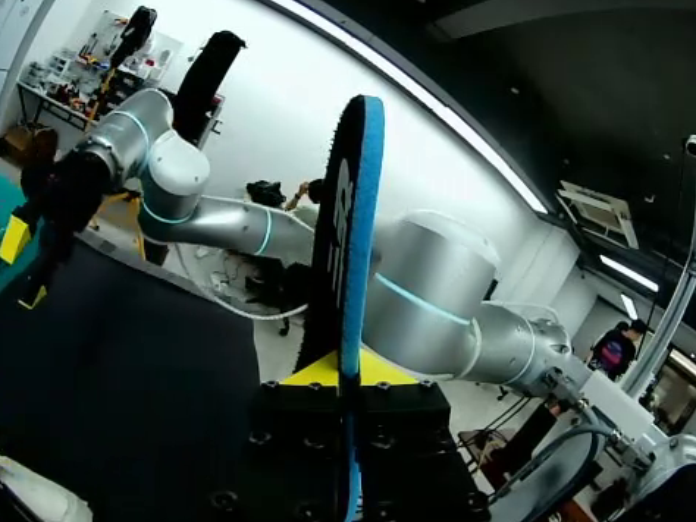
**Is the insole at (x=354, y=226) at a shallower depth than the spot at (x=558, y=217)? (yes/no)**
yes

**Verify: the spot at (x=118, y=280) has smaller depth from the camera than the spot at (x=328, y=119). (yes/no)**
yes

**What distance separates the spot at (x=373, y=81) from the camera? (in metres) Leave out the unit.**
2.93

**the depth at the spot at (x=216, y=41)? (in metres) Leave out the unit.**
1.62

